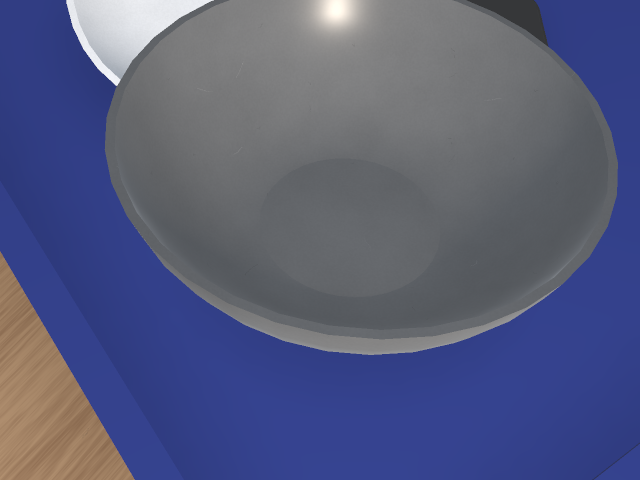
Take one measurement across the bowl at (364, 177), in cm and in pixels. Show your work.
Actual size ≈ 15.7 cm
Opposite edges: (110, 177), (617, 177)
Size in the image = 617 − 110 = 507 px
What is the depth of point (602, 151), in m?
0.284
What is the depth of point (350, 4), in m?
0.338
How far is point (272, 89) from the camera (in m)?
0.340
